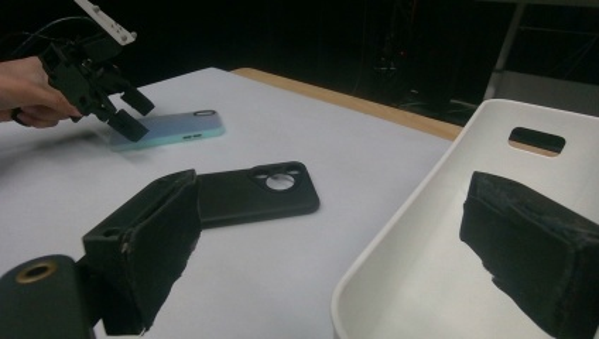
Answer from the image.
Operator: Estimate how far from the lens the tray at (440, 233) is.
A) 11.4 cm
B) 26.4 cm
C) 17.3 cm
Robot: B) 26.4 cm
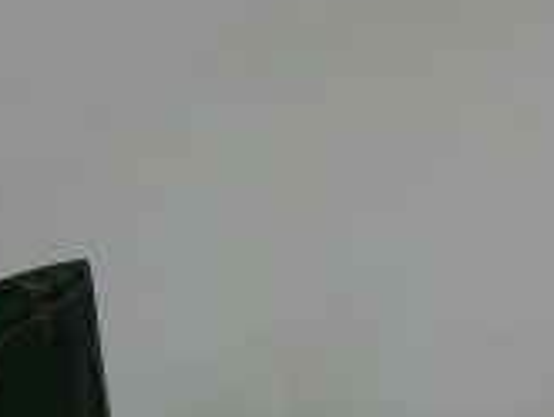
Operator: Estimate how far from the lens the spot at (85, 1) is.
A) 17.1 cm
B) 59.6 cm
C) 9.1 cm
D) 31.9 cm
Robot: D) 31.9 cm
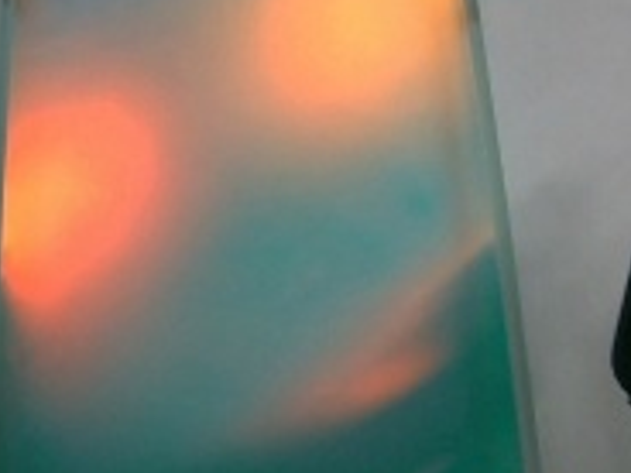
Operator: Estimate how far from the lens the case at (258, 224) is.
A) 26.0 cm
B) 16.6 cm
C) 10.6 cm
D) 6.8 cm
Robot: C) 10.6 cm
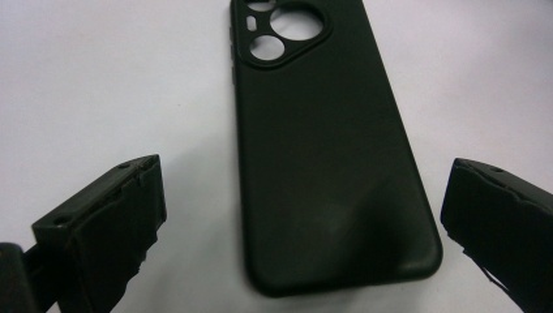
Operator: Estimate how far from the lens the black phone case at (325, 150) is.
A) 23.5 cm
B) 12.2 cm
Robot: B) 12.2 cm
